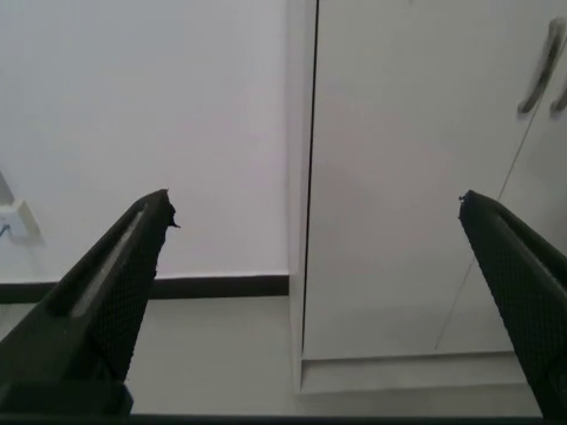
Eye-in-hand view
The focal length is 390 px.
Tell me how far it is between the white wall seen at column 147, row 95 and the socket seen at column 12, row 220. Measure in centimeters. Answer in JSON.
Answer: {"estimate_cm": 42.9}
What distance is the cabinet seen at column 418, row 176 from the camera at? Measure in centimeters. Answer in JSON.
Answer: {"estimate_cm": 51.6}
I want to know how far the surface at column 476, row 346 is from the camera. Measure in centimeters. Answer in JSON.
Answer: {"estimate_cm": 80.8}
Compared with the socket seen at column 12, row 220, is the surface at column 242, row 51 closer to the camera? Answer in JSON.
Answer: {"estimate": true}
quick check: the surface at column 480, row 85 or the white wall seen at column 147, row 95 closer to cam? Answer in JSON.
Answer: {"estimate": "surface at column 480, row 85"}
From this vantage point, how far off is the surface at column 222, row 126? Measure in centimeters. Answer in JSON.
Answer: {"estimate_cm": 77.5}
